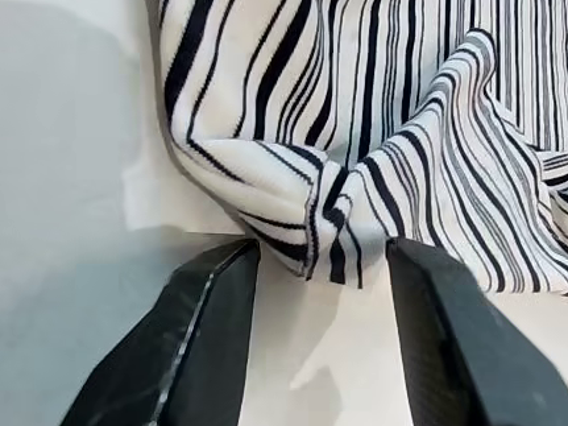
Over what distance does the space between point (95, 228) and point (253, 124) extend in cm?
4.2

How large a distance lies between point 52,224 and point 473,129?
143 millimetres

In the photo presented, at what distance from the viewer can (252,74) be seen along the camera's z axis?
4.00 inches

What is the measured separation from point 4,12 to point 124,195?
0.136 ft

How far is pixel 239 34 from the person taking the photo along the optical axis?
0.10m

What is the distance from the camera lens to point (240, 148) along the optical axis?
0.303 ft

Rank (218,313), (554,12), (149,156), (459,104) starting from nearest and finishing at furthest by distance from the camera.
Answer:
1. (218,313)
2. (149,156)
3. (459,104)
4. (554,12)

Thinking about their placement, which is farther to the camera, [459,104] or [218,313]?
[459,104]

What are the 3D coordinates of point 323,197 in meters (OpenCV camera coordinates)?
(0.009, -0.004, 0.095)

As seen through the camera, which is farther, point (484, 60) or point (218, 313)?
point (484, 60)

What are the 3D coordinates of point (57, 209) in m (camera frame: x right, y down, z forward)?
(-0.045, -0.001, 0.087)

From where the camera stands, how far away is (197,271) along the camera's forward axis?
0.253 ft

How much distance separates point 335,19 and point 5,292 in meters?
0.11

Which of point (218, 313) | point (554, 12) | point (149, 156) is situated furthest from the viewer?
point (554, 12)

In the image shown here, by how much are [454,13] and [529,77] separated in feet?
0.21

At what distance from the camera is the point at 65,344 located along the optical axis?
8.3 cm

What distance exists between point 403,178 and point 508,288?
7.2cm

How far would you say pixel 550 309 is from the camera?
0.17m

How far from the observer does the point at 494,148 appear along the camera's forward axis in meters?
0.16

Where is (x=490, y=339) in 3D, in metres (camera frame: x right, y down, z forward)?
(0.032, 0.019, 0.058)

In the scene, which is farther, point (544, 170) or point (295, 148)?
point (544, 170)

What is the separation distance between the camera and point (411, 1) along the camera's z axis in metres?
0.15

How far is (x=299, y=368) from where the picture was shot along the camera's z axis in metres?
0.11
